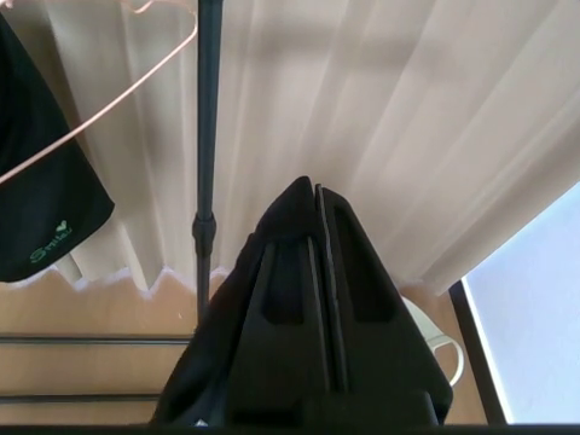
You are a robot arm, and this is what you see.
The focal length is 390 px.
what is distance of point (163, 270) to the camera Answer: 1.367 meters
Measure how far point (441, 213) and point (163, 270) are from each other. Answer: 0.933 meters
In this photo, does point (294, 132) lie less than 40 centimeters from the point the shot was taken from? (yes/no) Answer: no
